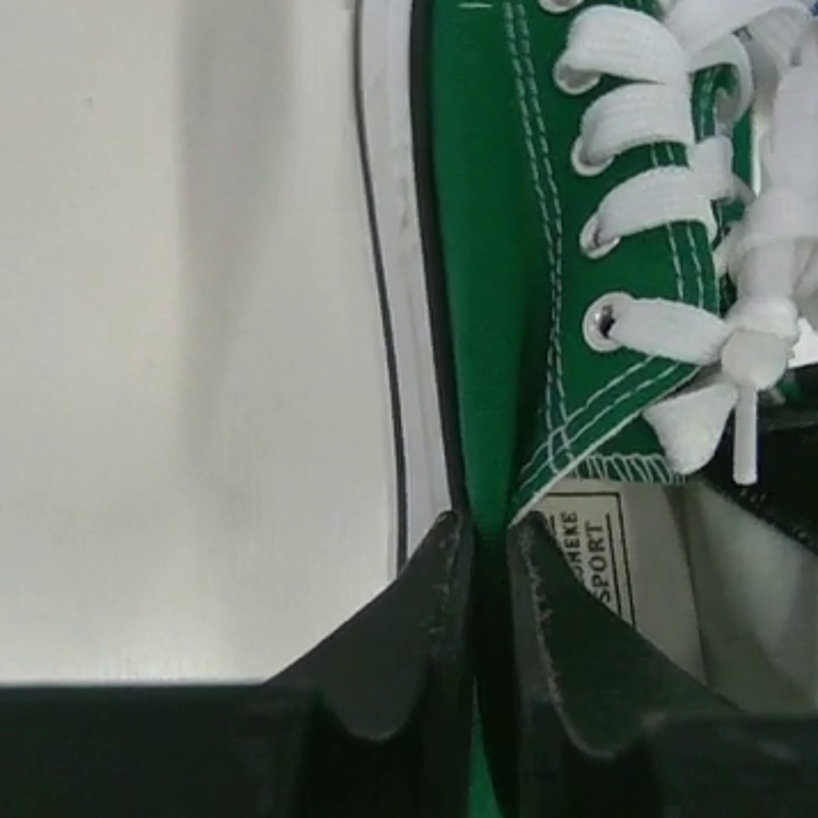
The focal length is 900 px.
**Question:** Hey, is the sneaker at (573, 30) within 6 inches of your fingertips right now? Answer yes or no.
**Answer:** yes

